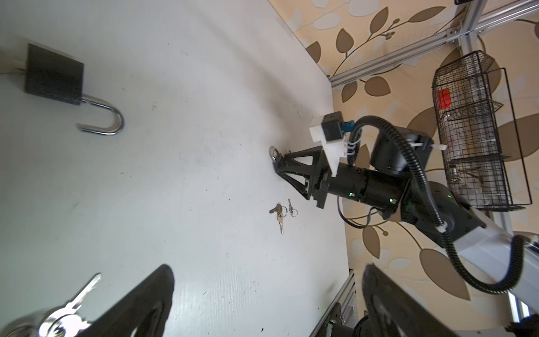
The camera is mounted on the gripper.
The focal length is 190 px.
How far past the fingertips, in the pointing direction, is the small dark padlock?
Options: 9.4 cm | 14.5 cm
9.4 cm
You're looking through the wrist camera. How would you move to aim straight at the small dark padlock?
Options: left 15.6 cm, up 8.4 cm | right 15.6 cm, down 8.4 cm | right 15.6 cm, up 8.4 cm | left 15.6 cm, down 8.4 cm
left 15.6 cm, up 8.4 cm
Check whether the key located at [278, 208] lies right of the TCP.
Options: No | Yes
Yes
